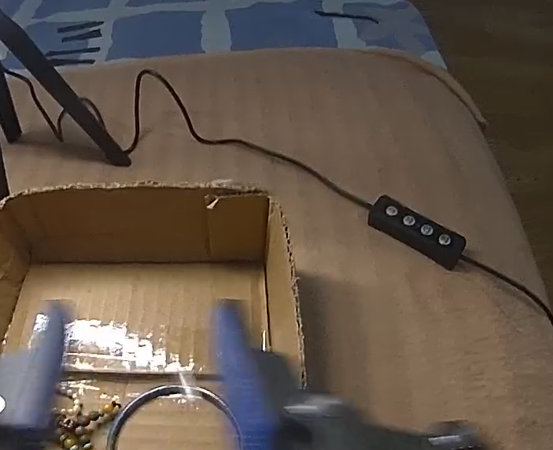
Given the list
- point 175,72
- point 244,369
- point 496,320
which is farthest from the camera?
point 175,72

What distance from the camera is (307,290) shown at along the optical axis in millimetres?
297

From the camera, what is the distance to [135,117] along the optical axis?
40.5 centimetres

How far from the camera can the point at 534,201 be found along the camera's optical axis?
0.85 meters

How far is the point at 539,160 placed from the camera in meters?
0.92

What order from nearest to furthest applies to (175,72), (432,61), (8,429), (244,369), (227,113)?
1. (8,429)
2. (244,369)
3. (227,113)
4. (175,72)
5. (432,61)

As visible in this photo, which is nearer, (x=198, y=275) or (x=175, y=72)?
(x=198, y=275)

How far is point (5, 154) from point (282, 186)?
0.799ft

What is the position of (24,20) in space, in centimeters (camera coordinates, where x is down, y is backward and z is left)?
(-29.6, -57.9, 34.8)

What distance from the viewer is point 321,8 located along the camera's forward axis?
577 mm

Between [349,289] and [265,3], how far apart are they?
43.5 centimetres

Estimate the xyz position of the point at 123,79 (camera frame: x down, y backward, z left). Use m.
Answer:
(-0.145, -0.447, 0.148)

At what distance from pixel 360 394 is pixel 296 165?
0.18m

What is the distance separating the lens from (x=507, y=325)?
11.16 inches

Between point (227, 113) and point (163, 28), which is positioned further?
point (163, 28)

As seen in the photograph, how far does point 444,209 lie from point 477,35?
1.13m

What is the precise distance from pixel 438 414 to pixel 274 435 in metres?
0.21

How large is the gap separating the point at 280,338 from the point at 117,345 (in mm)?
94

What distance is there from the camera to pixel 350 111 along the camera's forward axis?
0.42 metres

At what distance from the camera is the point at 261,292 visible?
0.29 metres

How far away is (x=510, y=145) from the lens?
3.100ft

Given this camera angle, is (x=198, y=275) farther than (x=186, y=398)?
Yes

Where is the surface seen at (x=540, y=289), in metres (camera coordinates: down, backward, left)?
(0.047, -0.304, -0.189)
